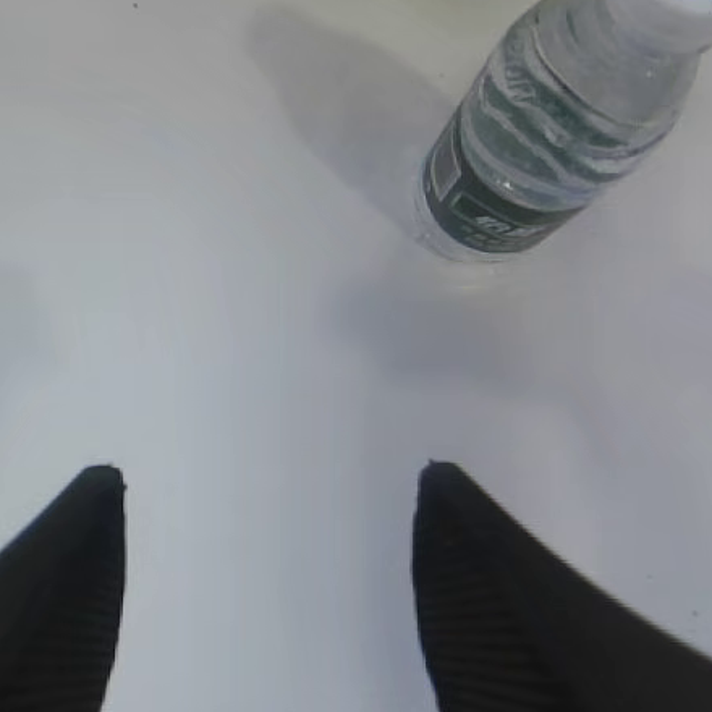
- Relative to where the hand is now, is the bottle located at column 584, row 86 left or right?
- Right.
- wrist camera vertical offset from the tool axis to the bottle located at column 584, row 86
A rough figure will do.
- 5 centimetres up.
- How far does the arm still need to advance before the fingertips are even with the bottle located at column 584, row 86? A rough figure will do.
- About 12 centimetres.
